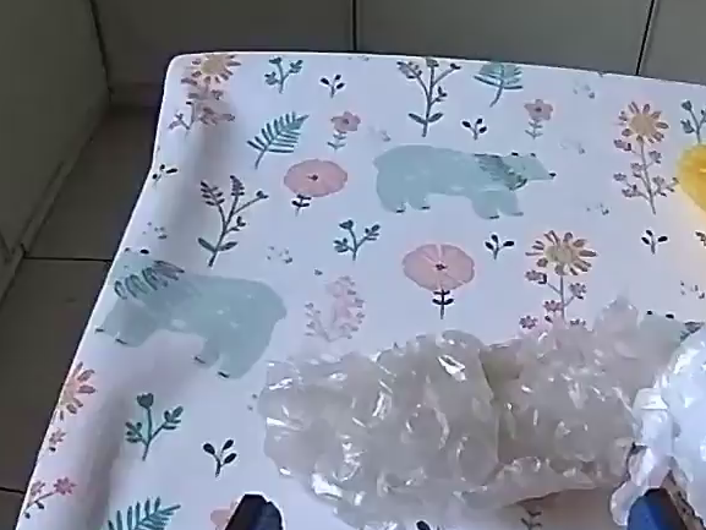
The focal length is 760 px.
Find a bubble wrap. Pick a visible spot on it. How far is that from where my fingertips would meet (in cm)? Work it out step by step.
Where the fingertips would meet: pixel (457, 515), depth ~ 13.1 cm
Bubble wrap: pixel (427, 429), depth ~ 15.7 cm
Forward = object depth - fingertip depth = 15.7 - 13.1 = 2.6 cm
Right of the fingertips ~ -0.6 cm
Down from the fingertips ~ -1.2 cm
Total distance = sqrt(forward**2 + right**2 + down**2) = sqrt(2.6**2 + (-0.6)**2 + (-1.2)**2) = 2.9 cm
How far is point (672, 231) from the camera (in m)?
0.26
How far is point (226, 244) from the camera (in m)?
0.24
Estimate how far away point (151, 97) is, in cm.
104.4
